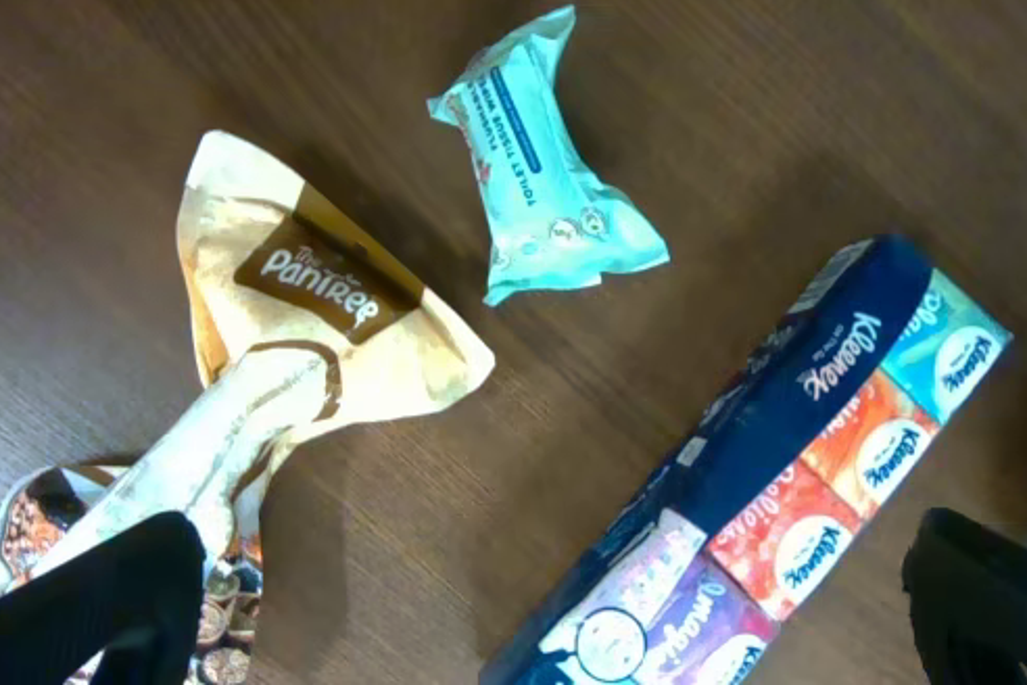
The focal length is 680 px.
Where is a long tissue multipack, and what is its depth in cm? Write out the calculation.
Pixel: (727, 539)
Edge pixels: (676, 446), (825, 574)
Size in pixels = √((825 − 676)² + (574 − 446)²) = 196 px
Physical size ≈ 7.9 cm
Distance = focal length × physical size ÷ size in pixels = 680 × 7.9 ÷ 196 = 27.4 cm
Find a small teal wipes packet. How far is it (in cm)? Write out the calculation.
Pixel: (568, 226)
Edge pixels: (488, 49), (580, 287)
Size in pixels = √((580 − 488)² + (287 − 49)²) = 255 px
Physical size ≈ 10.9 cm
Distance = focal length × physical size ÷ size in pixels = 680 × 10.9 ÷ 255 = 29.1 cm
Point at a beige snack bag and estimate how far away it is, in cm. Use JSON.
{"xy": [337, 349], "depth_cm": 27.1}
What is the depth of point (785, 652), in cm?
32.5
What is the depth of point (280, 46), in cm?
31.9
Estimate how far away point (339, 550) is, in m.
0.302
